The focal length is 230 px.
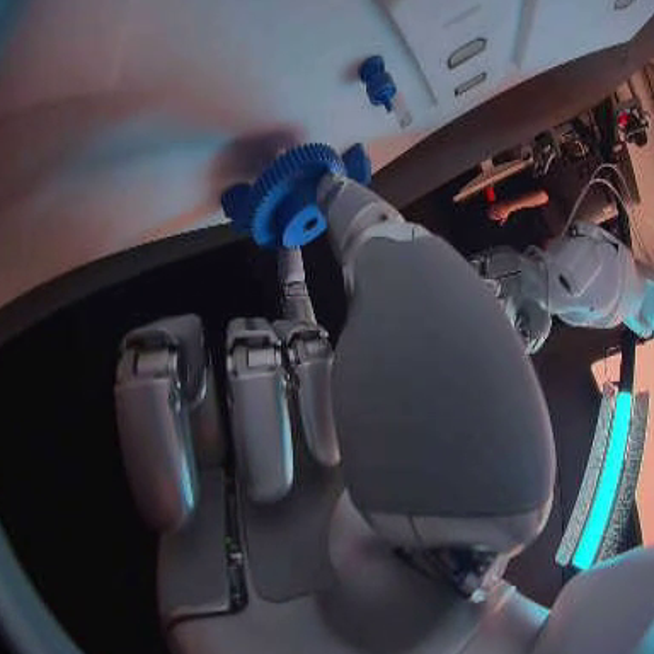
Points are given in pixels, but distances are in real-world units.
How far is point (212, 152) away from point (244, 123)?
0.02 m

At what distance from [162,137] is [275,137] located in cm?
5.8

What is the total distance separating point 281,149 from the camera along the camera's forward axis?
0.384 ft

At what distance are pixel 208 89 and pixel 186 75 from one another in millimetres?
11

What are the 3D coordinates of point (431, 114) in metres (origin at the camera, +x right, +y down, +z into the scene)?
(0.081, -0.133, 0.137)

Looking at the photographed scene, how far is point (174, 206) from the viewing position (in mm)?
112

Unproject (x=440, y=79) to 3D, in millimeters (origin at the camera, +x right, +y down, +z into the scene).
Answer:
(60, -108, 86)

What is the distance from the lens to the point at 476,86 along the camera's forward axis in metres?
0.10

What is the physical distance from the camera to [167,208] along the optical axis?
10.9 centimetres

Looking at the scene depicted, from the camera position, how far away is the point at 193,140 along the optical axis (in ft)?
0.25

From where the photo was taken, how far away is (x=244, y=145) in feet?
0.32

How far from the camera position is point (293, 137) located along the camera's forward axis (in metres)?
0.11

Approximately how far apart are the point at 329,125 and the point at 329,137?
13 millimetres

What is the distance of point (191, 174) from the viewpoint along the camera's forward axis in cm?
9.6

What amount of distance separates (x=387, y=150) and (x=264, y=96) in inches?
5.64

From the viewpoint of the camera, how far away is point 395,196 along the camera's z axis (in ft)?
1.37

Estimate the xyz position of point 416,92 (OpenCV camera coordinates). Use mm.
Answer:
(53, -115, 104)
